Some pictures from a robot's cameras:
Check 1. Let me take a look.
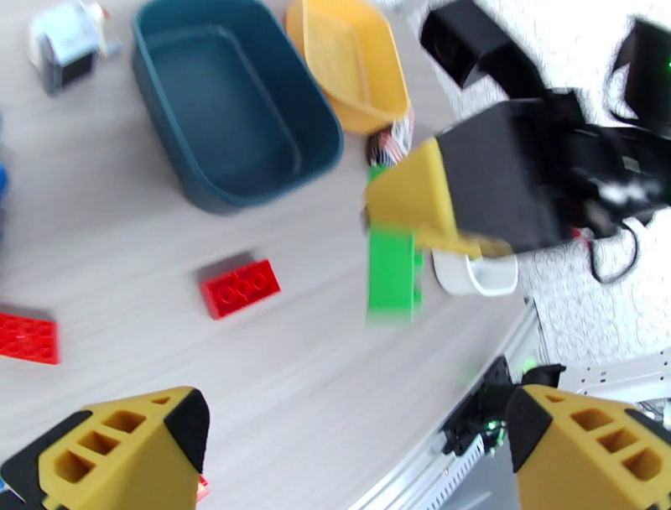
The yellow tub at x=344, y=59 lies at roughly 48.4 centimetres from the camera.
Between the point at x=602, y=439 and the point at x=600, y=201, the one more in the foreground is the point at x=602, y=439.
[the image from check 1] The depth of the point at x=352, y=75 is 48.7 centimetres.
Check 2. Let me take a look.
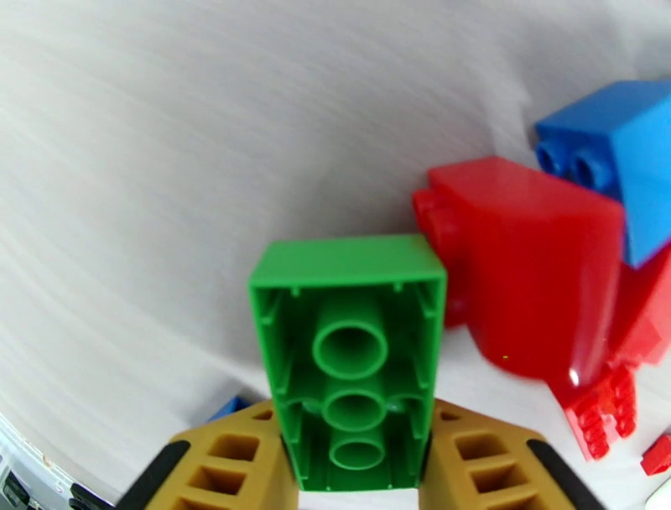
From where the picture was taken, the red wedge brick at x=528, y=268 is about 4.8 centimetres away.
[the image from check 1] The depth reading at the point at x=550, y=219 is 11.9 centimetres.
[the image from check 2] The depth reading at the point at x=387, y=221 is 8.7 centimetres.
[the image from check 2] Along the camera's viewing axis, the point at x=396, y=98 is 7.7 centimetres out.
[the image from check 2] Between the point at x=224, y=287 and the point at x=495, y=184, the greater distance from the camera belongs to the point at x=224, y=287.
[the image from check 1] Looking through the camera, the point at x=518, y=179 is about 11.8 centimetres away.
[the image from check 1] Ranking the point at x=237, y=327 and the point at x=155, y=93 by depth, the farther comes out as the point at x=237, y=327.
